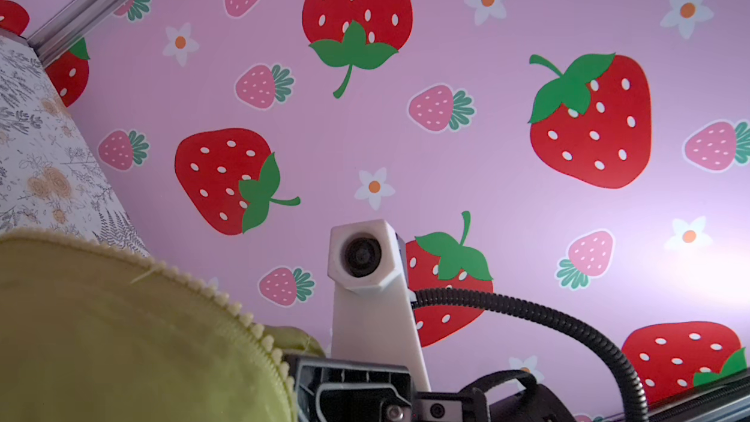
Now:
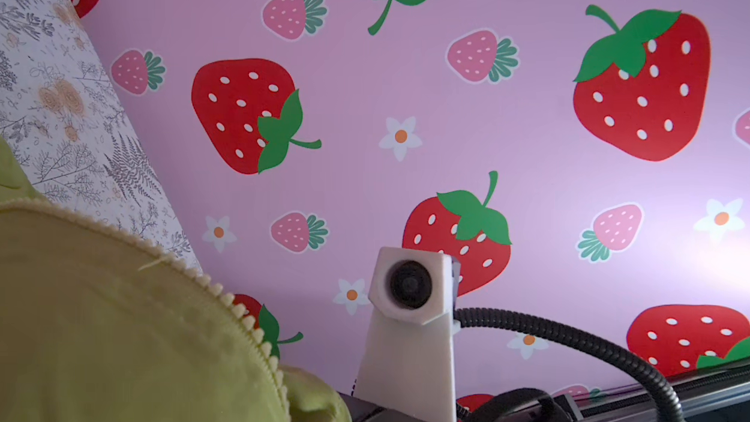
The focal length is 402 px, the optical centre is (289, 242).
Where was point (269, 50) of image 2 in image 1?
[244, 120]
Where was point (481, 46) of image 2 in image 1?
[438, 99]
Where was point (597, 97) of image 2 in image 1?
[552, 135]
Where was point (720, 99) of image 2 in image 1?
[666, 127]
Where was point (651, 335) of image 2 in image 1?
[644, 356]
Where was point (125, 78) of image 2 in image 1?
[112, 157]
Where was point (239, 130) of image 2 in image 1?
[221, 194]
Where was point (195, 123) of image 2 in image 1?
[179, 191]
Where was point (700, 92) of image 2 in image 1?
[646, 122]
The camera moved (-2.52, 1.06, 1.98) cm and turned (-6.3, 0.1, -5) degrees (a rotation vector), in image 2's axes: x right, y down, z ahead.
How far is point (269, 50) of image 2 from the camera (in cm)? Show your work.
Same point in image 1: (244, 120)
Lens distortion: small, but non-square pixels can throw off triangulation
Depth by eye: about 63.1 cm
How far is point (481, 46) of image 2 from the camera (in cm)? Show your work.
Same point in image 1: (438, 99)
Lens distortion: small, but non-square pixels can throw off triangulation
Depth by eye: about 58.2 cm
